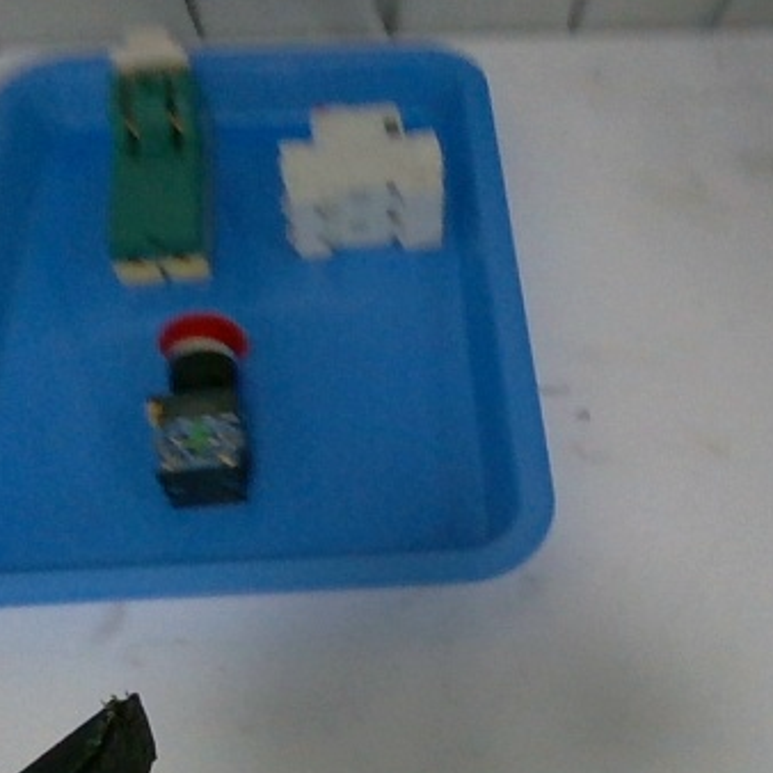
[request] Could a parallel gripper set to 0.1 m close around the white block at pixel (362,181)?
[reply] Yes.
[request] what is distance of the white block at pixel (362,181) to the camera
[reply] 0.412 m.
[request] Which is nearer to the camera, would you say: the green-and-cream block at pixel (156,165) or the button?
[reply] The button.
